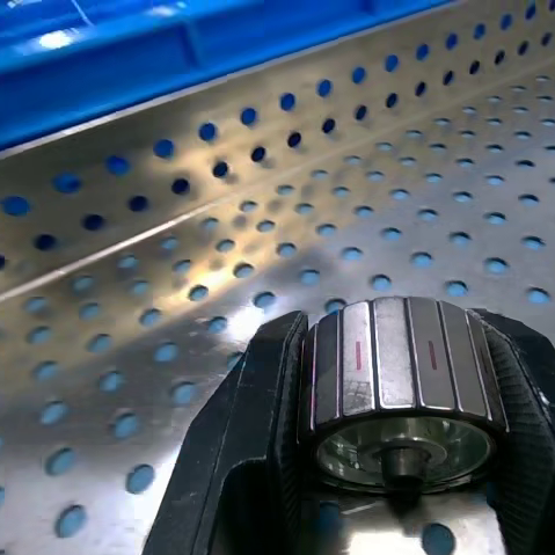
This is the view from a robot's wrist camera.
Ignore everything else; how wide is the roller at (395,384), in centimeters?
3.3 cm
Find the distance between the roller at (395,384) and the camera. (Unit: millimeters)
70 mm.
